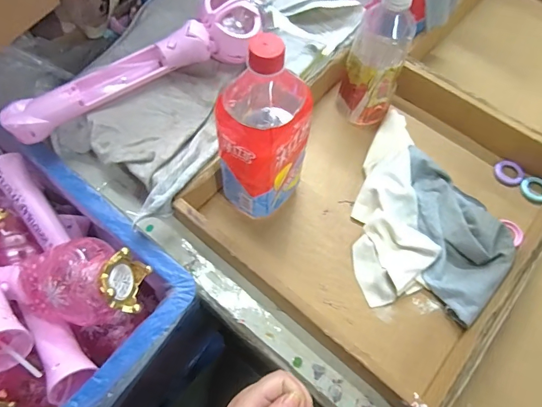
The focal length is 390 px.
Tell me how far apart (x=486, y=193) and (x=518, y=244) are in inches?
3.28

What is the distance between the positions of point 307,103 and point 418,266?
0.227m

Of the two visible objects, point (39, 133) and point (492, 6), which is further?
point (492, 6)

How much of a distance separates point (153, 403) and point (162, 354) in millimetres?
184

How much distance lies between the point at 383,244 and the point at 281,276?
128mm

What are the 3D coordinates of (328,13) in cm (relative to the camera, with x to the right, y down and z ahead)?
(8.5, -27.9, 59.7)

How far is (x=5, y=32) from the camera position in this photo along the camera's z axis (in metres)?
0.419

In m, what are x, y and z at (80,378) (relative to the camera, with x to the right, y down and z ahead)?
(-0.201, 0.185, 0.404)

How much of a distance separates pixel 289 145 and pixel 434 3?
1.091 ft

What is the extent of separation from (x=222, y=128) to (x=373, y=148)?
0.818ft

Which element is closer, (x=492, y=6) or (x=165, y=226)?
(x=165, y=226)

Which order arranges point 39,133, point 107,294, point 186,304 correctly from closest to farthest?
1. point 107,294
2. point 186,304
3. point 39,133

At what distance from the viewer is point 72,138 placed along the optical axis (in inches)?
19.93

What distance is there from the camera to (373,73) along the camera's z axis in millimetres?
493

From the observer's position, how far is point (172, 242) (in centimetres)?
48.1

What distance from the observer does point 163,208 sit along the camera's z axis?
0.440 meters

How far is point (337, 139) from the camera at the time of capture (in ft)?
1.850

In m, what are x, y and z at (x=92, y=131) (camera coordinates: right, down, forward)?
(-0.218, -0.087, 0.485)

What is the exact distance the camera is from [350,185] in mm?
523

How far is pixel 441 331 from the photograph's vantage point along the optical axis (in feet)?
1.417

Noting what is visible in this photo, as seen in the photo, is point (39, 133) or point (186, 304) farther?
point (39, 133)

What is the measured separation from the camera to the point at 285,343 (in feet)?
1.402

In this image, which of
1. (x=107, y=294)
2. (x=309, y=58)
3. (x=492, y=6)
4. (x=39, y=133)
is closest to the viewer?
(x=107, y=294)
